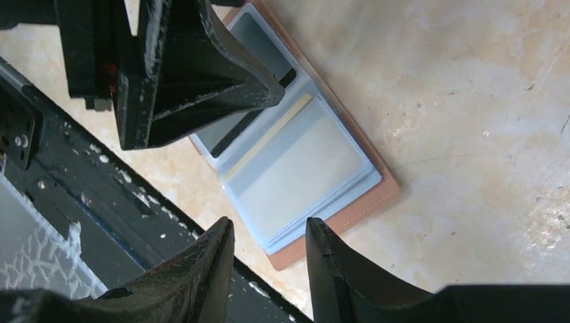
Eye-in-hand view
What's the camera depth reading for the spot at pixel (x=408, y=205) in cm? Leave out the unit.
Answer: 20.4
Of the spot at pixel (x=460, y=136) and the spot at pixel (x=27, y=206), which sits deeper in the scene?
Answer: spot at pixel (x=27, y=206)
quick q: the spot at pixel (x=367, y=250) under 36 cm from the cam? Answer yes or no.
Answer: yes
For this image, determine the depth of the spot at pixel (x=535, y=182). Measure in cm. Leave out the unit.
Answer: 17.4
